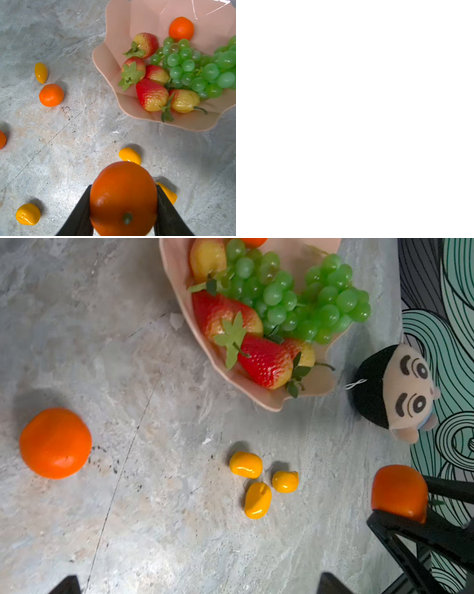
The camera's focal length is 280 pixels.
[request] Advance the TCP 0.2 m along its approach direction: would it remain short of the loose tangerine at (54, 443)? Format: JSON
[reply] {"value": false}
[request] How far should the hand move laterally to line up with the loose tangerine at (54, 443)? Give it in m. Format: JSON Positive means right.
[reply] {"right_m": -0.090}
